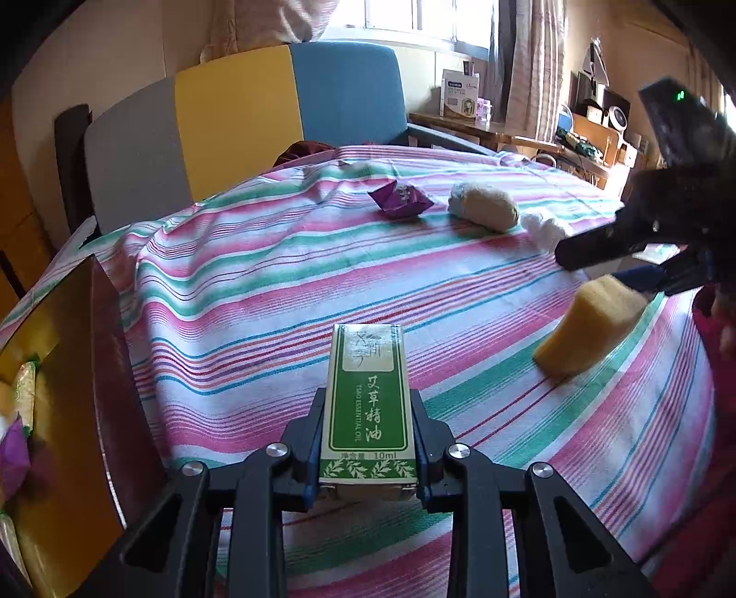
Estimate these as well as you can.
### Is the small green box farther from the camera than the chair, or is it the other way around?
chair

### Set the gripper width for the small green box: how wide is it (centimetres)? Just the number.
3.0

